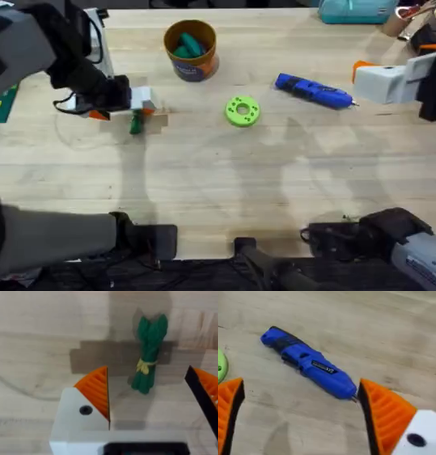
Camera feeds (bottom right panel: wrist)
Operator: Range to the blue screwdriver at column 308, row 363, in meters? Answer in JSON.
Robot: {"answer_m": 0.455}
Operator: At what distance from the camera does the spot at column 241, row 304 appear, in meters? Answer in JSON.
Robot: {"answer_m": 0.512}
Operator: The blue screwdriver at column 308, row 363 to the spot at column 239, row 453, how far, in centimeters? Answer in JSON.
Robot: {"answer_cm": 20.4}
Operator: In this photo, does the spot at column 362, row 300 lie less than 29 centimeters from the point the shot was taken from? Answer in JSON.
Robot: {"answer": false}
